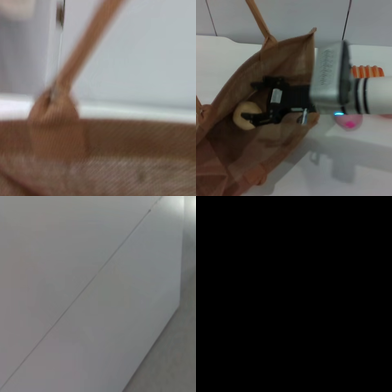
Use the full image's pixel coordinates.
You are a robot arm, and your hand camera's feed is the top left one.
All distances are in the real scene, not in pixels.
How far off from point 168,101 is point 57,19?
34.0 centimetres

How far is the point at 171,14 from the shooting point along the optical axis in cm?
67.9

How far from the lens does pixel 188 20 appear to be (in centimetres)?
69.1

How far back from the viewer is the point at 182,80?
2.461 ft

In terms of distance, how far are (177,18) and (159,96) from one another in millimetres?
193

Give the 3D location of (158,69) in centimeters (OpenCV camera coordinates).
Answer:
(14.9, -7.2, 73.0)

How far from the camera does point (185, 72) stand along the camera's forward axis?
743 millimetres

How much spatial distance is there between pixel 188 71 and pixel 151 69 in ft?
0.32

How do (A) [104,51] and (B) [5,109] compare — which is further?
(A) [104,51]

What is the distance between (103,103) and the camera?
68.2cm

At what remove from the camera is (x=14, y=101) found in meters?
0.59

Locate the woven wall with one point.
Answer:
[142, 177]

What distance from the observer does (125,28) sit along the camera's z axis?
67.7 centimetres

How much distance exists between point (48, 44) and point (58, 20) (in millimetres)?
57

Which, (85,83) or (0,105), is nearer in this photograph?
(0,105)

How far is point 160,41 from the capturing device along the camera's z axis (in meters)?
0.70

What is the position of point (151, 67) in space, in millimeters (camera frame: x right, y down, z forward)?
(130, -74, 726)
